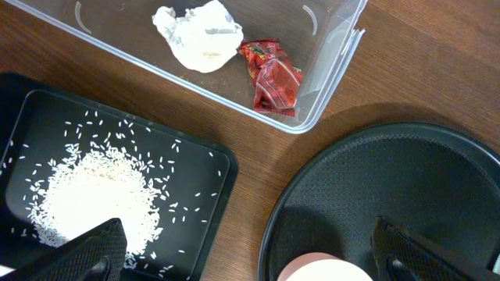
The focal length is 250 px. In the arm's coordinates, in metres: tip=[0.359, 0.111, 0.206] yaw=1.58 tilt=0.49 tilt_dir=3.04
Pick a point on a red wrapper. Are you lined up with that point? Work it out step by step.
Red wrapper: pixel (276, 77)
Going straight down, the gripper lands at: (239, 174)
Error right in the image ≈ 0.036 m
Error up in the image ≈ 0.103 m
Image right, in the arm's axes = (cos(yaw), sin(yaw)) = (cos(1.58), sin(1.58)) = (-0.009, 1.000)
Image up, in the arm's axes = (-sin(yaw), cos(yaw)) = (-1.000, -0.009)
Move = error right × image right + error up × image up = 0.036 × (-0.009, 1.000) + 0.103 × (-1.000, -0.009) = (-0.103, 0.035) m
New position = tip + move = (0.359, 0.111) + (-0.103, 0.035) = (0.256, 0.146) m
Length of the move = √((-0.103)² + 0.035²) = 0.109 m
Lined up (within 0.02 m)? 0.109 ≥ 0.02, so no
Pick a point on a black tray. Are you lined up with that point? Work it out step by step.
Black tray: pixel (205, 164)
Going straight down, the gripper lands at: (239, 174)
Error right in the image ≈ -0.041 m
Error up in the image ≈ 0.012 m
Image right, in the arm's axes = (cos(yaw), sin(yaw)) = (cos(1.58), sin(1.58)) = (-0.009, 1.000)
Image up, in the arm's axes = (-sin(yaw), cos(yaw)) = (-1.000, -0.009)
Move = error right × image right + error up × image up = -0.041 × (-0.009, 1.000) + 0.012 × (-1.000, -0.009) = (-0.012, -0.041) m
New position = tip + move = (0.359, 0.111) + (-0.012, -0.041) = (0.347, 0.070) m
Length of the move = √((-0.012)² + (-0.041)²) = 0.043 m
Lined up (within 0.02 m)? 0.043 ≥ 0.02, so no
